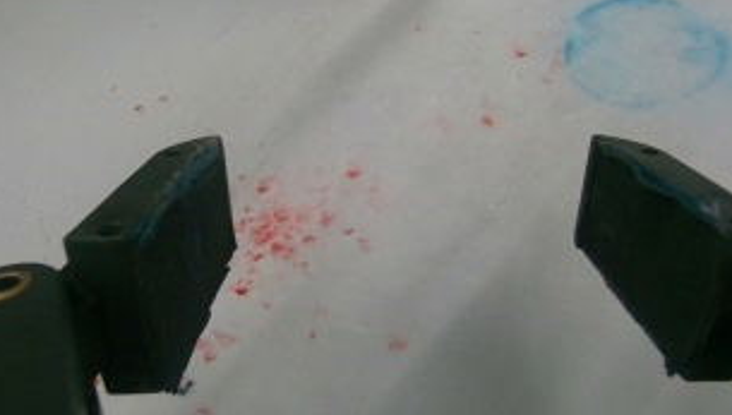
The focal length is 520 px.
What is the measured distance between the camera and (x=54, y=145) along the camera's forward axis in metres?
0.229

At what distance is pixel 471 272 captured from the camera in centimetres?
14.2

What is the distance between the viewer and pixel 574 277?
13.3 cm

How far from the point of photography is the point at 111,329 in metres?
0.078

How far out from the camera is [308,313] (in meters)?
0.151

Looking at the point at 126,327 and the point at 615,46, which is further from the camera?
the point at 615,46

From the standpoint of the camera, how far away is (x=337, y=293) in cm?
15.2

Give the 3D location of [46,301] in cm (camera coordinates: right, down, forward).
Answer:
(-4.3, 1.3, 7.1)

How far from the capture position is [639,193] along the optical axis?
87mm

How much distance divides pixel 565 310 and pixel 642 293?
0.043 metres

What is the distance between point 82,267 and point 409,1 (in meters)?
0.168

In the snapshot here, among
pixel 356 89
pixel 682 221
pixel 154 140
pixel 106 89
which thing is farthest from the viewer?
pixel 106 89

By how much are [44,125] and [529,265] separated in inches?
8.68

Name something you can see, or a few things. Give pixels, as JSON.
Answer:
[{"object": "blue ring", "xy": [646, 49]}]

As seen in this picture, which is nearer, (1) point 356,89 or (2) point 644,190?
(2) point 644,190

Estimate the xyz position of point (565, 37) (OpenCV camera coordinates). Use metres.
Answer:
(0.067, -0.057, 0.172)

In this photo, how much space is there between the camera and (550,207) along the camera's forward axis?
145mm

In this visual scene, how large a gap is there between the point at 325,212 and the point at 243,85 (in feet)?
0.248
